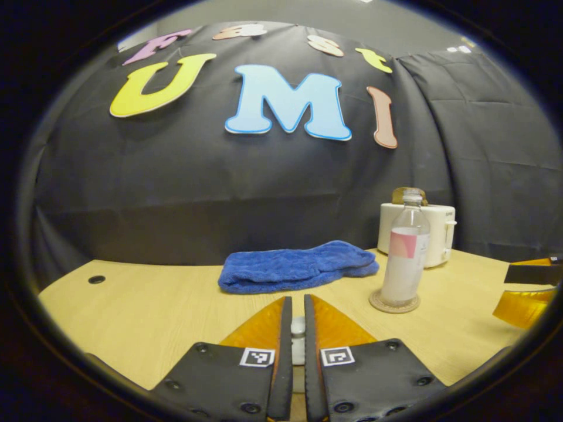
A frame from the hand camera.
| the surface at (165, 326) depth value | 190 millimeters |
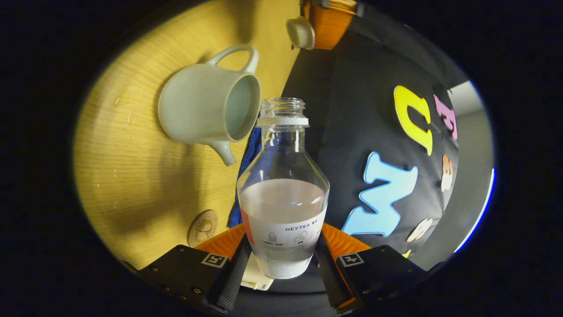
| the surface at (372, 143) depth value | 406 millimeters |
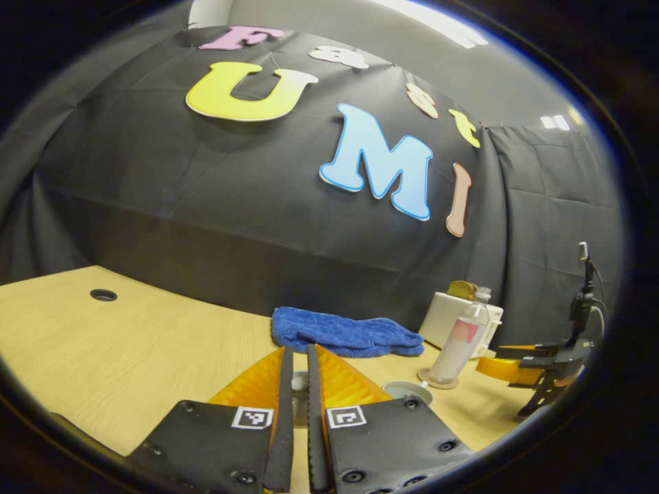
| the surface at (194, 156) depth value | 404 millimeters |
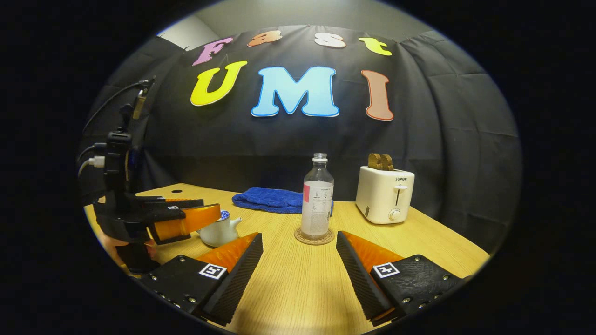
| the surface at (277, 94) depth value | 530 millimeters |
